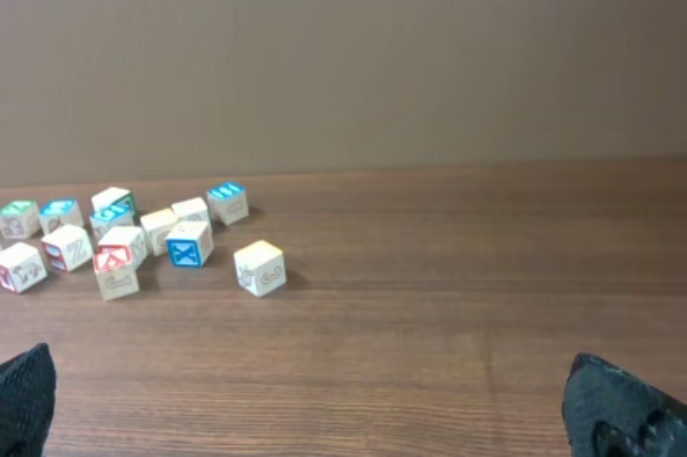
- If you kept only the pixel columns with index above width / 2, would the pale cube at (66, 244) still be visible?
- No.
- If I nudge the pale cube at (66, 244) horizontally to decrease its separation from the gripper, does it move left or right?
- Right.
